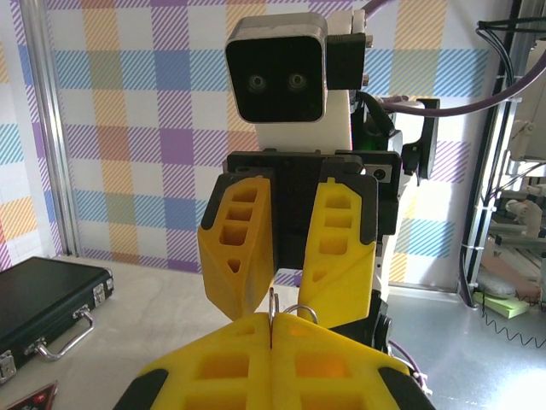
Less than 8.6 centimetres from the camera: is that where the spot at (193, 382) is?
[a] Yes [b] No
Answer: [a] Yes
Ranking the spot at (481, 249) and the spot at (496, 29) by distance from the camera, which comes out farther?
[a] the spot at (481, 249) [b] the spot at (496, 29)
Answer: [a] the spot at (481, 249)
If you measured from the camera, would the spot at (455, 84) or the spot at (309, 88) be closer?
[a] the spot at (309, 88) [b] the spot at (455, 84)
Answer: [a] the spot at (309, 88)
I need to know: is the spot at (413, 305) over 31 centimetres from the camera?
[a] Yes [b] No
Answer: [a] Yes
